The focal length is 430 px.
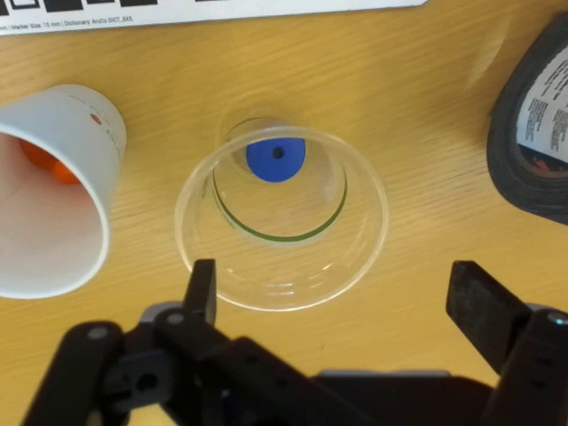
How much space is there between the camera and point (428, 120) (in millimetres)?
291

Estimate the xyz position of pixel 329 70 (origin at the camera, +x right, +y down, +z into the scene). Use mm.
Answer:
(27, -87, 267)

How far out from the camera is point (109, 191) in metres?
0.198

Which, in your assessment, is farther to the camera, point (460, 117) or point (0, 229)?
point (460, 117)

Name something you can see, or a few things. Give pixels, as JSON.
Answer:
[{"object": "clear cup", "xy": [280, 278]}, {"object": "blue ring", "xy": [275, 160]}]

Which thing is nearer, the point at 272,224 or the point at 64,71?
the point at 64,71

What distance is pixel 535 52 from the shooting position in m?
0.264

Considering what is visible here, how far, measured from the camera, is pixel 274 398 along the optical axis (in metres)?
0.080

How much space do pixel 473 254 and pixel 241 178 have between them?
19.5 centimetres

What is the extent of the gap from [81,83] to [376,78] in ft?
0.588

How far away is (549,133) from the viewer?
271 mm

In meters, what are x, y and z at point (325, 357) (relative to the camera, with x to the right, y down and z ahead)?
(0.037, 0.134, 0.405)

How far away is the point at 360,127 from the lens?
0.948ft

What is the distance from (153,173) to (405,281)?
0.219 meters

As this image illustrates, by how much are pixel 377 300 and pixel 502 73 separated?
19.4 centimetres

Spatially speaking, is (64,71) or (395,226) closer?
(64,71)

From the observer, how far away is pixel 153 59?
0.252 metres

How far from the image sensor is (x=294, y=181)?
0.997ft
